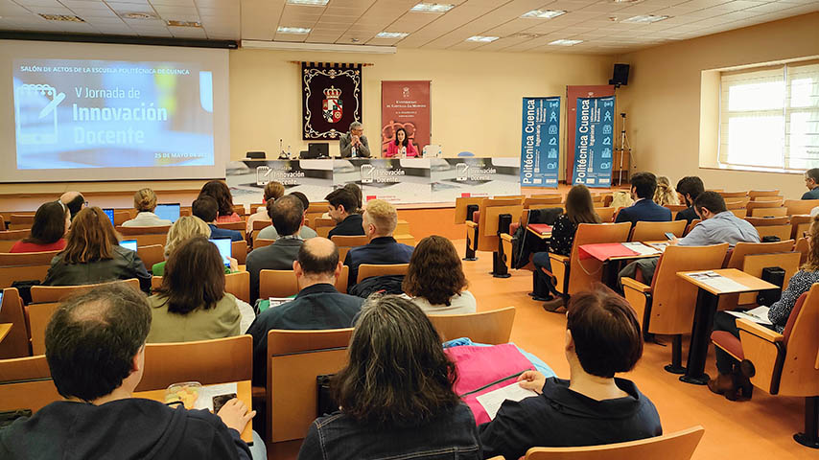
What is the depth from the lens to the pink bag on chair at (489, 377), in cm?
205.5
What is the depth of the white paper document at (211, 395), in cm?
197.7
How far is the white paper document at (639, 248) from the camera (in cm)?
449.6
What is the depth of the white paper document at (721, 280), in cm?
356.8
